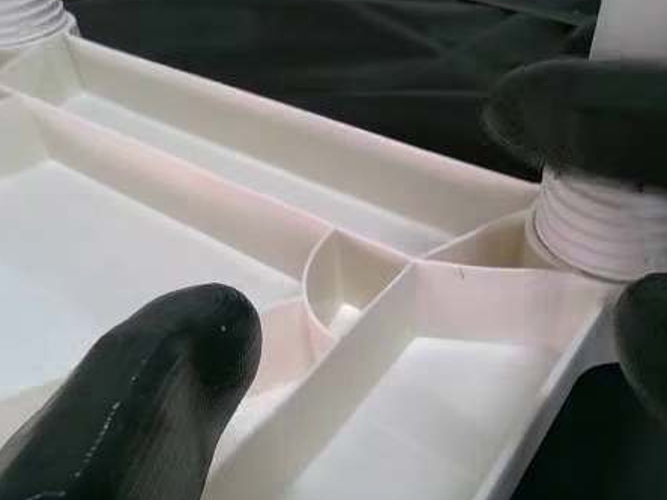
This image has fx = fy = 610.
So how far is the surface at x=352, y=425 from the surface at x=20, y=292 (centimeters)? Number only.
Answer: 13.9
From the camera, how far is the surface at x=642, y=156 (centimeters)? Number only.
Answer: 12.2
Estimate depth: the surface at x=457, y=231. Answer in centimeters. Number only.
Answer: 21.4
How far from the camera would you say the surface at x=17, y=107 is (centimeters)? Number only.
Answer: 28.7
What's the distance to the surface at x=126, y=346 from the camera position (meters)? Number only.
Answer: 0.074
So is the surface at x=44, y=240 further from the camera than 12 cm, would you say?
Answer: Yes
